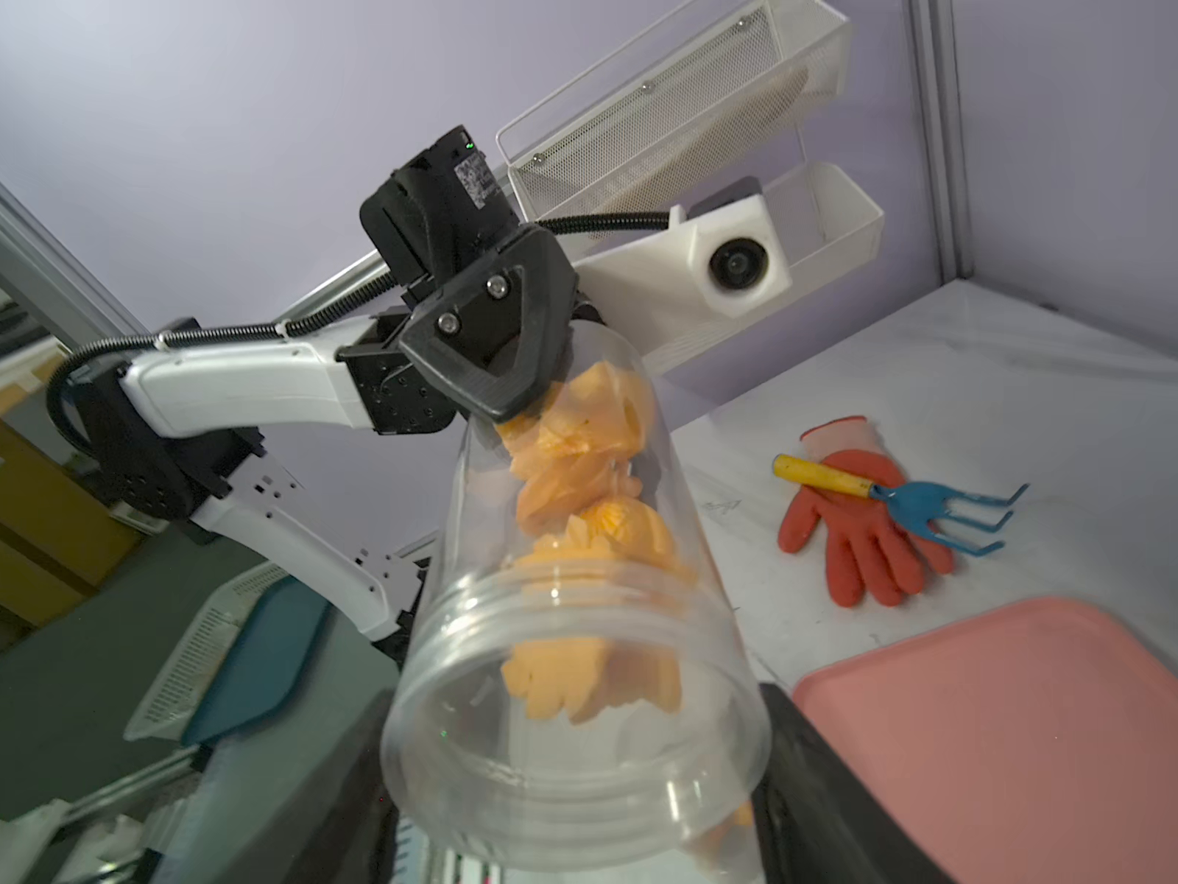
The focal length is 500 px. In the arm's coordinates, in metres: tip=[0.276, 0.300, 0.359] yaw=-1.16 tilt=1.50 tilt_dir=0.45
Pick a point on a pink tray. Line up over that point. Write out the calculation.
Pink tray: pixel (1029, 741)
Where the gripper would land: (574, 714)
Gap right in the picture ≈ 0.160 m
Gap up in the picture ≈ 0.120 m (measured parallel to the ground, though from here the point appears below the landing spot)
Picture right, in the arm's axes = (cos(yaw), sin(yaw)) = (cos(-1.16), sin(-1.16)) = (0.399, -0.917)
Picture up, in the arm's axes = (-sin(yaw), cos(yaw)) = (0.917, 0.399)
Move = gap right × picture right + gap up × picture up = 0.160 × (0.399, -0.917) + 0.120 × (0.917, 0.399) = (0.174, -0.099) m
Goal = tip + move = (0.276, 0.300) + (0.174, -0.099) = (0.450, 0.201) m
Length of the move = √(0.174² + (-0.099)²) = 0.200 m
Lined up to begin with (within 0.02 m)? 0.200 ≥ 0.02, so no
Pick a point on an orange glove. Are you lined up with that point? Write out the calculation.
Orange glove: pixel (872, 560)
Where the gripper would land: (574, 714)
Gap right in the picture ≈ 0.137 m
Gap up in the picture ≈ 0.261 m
Picture right, in the arm's axes = (cos(yaw), sin(yaw)) = (cos(-1.16), sin(-1.16)) = (0.399, -0.917)
Picture up, in the arm's axes = (-sin(yaw), cos(yaw)) = (0.917, 0.399)
Move = gap right × picture right + gap up × picture up = 0.137 × (0.399, -0.917) + 0.261 × (0.917, 0.399) = (0.294, -0.021) m
Goal = tip + move = (0.276, 0.300) + (0.294, -0.021) = (0.570, 0.279) m
Length of the move = √(0.294² + (-0.021)²) = 0.295 m
Lined up (within 0.02 m)? 0.295 ≥ 0.02, so no
